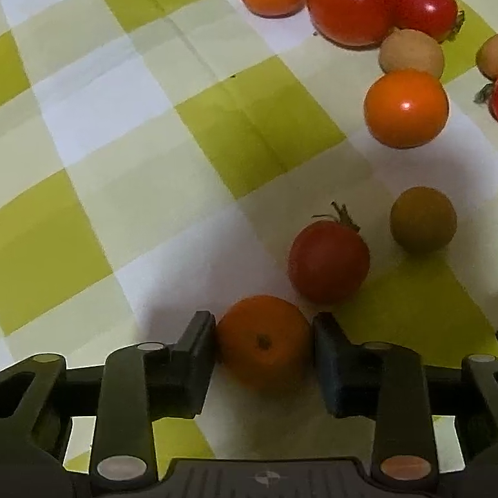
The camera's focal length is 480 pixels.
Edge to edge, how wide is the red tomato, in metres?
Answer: 0.029
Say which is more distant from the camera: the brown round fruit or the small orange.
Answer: brown round fruit
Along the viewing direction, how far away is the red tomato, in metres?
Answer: 0.158
